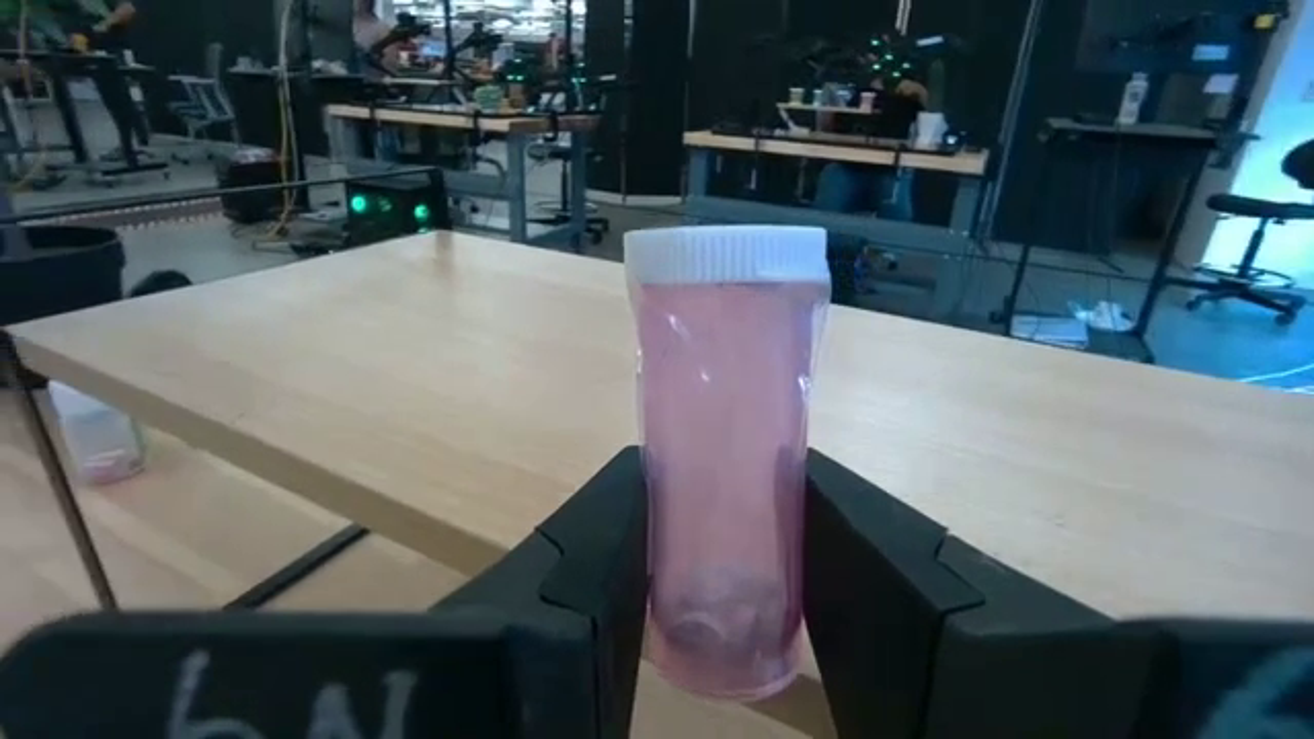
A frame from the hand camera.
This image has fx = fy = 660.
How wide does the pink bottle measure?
2.2 cm
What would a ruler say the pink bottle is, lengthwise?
6.1 cm
